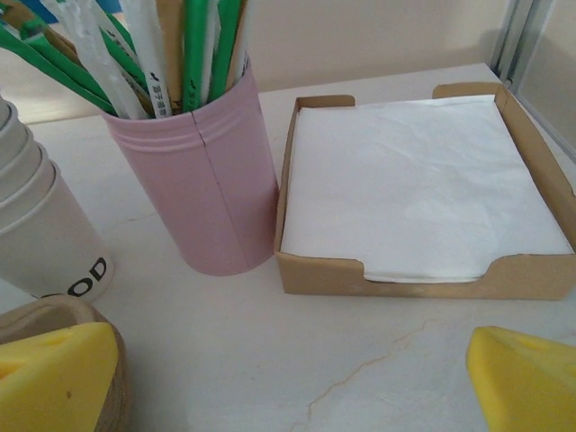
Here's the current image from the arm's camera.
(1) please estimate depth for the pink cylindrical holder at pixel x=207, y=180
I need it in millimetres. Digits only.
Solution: 228
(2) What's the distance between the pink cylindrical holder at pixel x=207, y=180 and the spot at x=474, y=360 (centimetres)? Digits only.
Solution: 18.0
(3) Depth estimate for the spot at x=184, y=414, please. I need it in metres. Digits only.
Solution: 0.235
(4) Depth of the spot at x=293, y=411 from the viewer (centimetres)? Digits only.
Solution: 22.8
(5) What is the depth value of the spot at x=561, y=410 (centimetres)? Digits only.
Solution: 6.4
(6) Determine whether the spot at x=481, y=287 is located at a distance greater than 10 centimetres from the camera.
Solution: Yes
